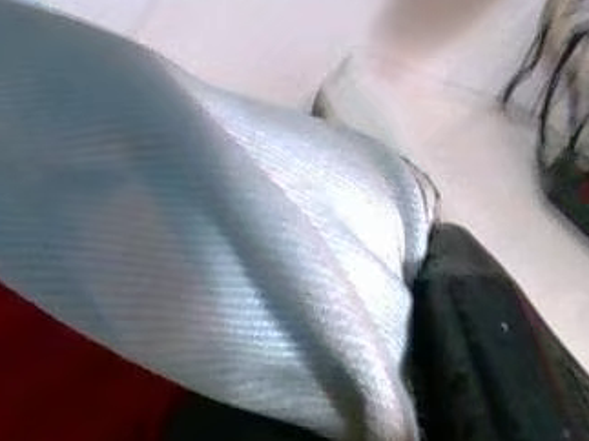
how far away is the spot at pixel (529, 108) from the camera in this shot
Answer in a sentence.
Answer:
The depth of the spot at pixel (529, 108) is 24.1 inches.
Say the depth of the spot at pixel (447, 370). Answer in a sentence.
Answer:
Judging by eye, the spot at pixel (447, 370) is 2.5 inches from the camera.
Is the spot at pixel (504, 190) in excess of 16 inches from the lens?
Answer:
Yep.
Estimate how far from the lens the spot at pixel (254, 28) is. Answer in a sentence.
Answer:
The depth of the spot at pixel (254, 28) is 15.9 inches.
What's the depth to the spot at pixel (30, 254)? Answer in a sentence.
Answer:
The estimated depth of the spot at pixel (30, 254) from the camera is 2.4 inches.
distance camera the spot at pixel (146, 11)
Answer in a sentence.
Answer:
Looking through the camera, the spot at pixel (146, 11) is about 14.1 inches away.
